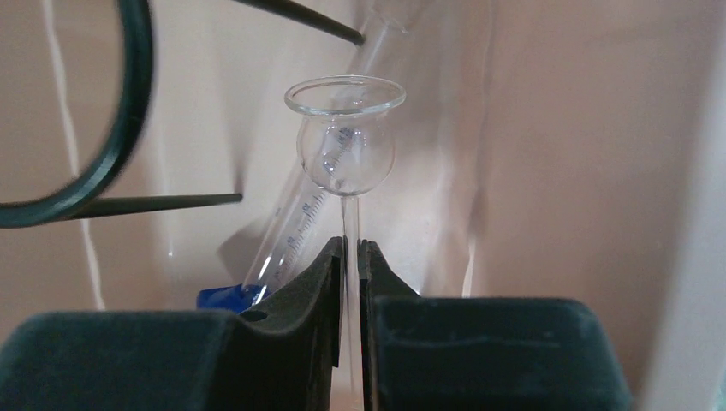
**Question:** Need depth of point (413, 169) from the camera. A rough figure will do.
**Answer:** Looks like 0.19 metres.

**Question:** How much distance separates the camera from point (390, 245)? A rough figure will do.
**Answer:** About 0.20 metres from the camera.

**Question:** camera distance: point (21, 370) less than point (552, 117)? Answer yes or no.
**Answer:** yes

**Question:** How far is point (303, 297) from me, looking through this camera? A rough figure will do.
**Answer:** Maybe 0.09 metres.

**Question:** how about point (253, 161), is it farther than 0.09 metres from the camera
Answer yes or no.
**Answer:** yes

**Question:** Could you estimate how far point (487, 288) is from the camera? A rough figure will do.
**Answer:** Maybe 0.21 metres.

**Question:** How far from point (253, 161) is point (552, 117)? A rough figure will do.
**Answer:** I'd say 0.16 metres.

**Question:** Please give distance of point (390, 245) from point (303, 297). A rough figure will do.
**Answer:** Looks like 0.12 metres.

